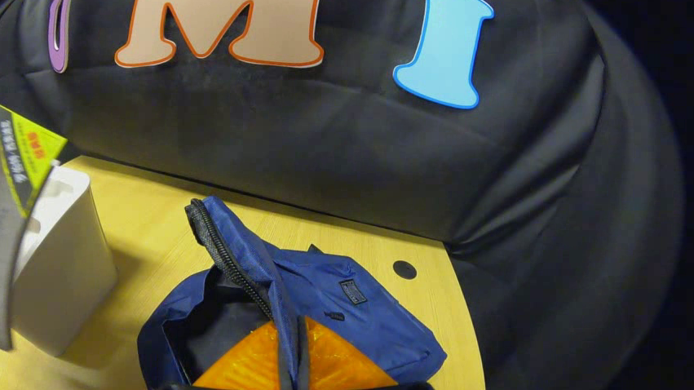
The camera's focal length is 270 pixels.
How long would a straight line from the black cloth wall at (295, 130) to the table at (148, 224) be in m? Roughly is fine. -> 0.35
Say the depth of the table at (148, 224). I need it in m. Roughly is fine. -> 0.39
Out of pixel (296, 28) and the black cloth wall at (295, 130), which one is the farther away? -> black cloth wall at (295, 130)
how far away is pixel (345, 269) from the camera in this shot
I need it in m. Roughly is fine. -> 0.42
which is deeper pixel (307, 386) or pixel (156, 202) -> pixel (156, 202)
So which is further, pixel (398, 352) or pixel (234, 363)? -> pixel (398, 352)
